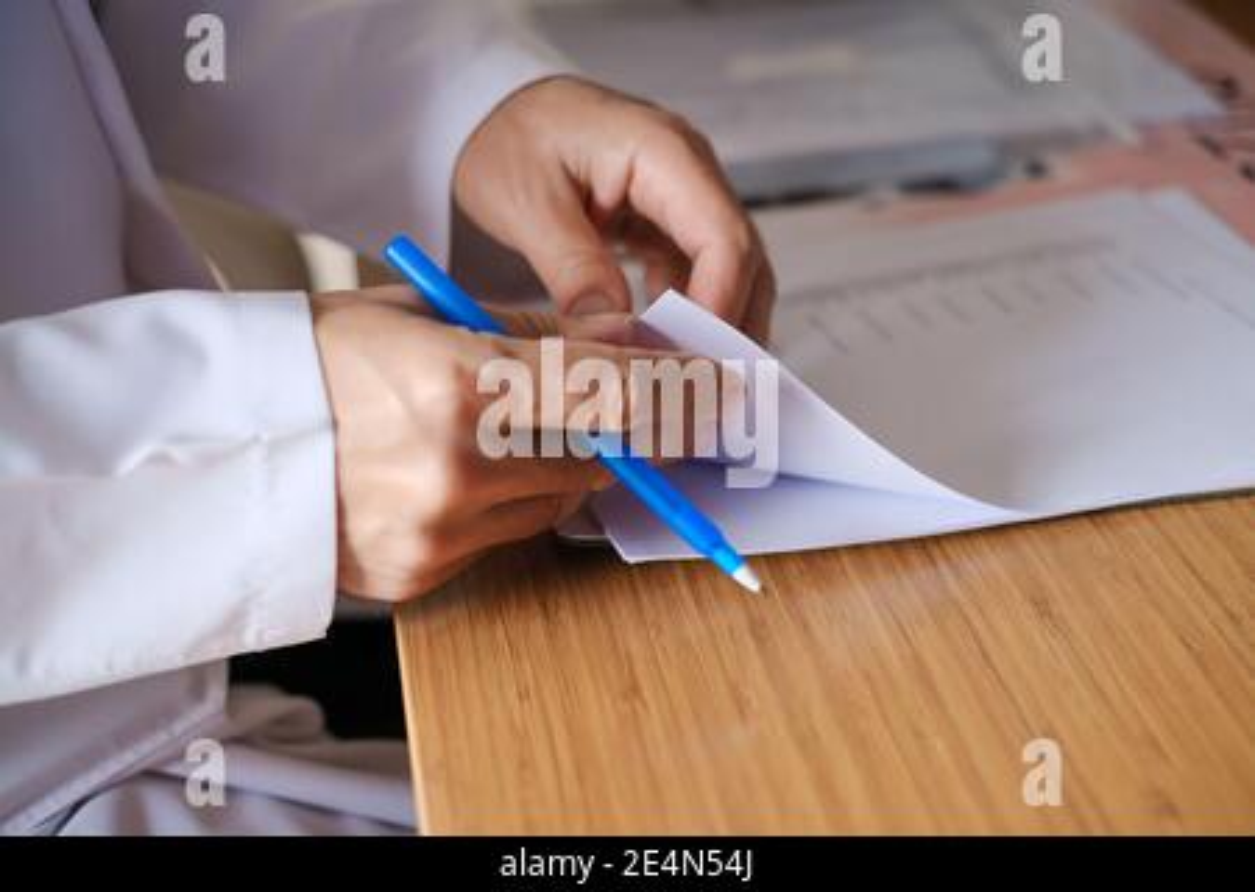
the spot at (15,380) depth value - 56.2 centimeters
further back: the spot at (1248,268) or the blue pen - The spot at (1248,268)
the blue pen seen at (601,444) to the spot at (238,425) dist - 9.6 centimeters
distance between the spot at (1248,268) and the spot at (15,380) - 41.0 centimeters
the spot at (238,425) depth value - 55.7 centimeters
the spot at (475,411) z-depth - 55.8 centimeters
